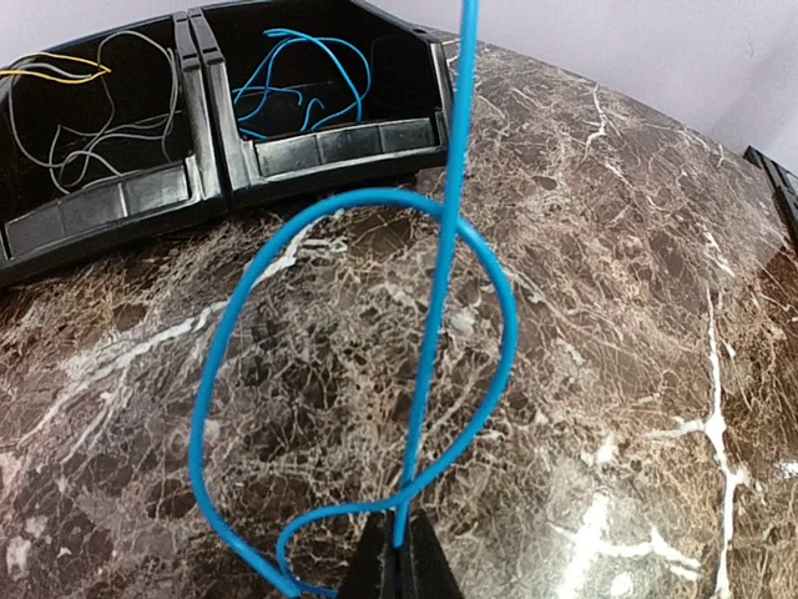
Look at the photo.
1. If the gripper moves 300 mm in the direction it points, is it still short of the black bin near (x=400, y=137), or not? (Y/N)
N.
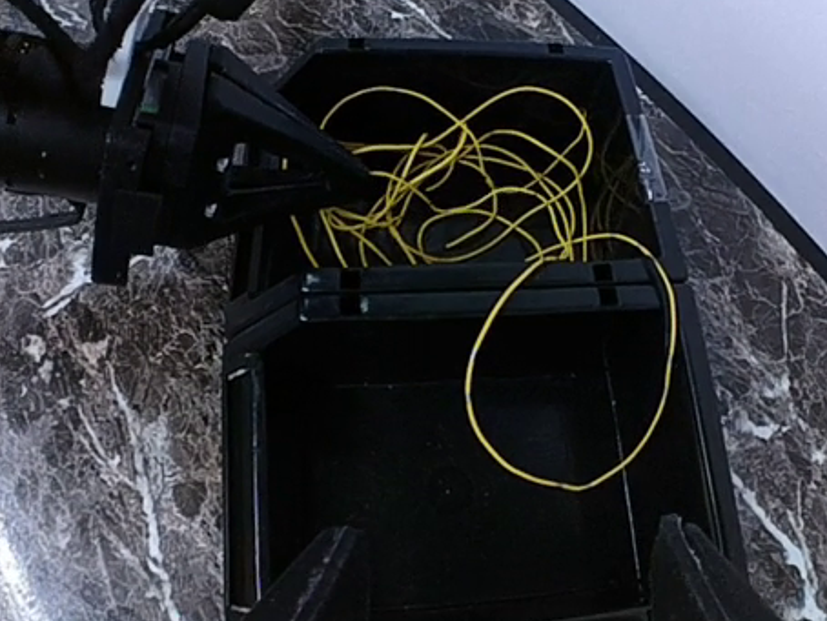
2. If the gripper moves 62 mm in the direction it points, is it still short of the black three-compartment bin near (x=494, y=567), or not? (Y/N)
Y.
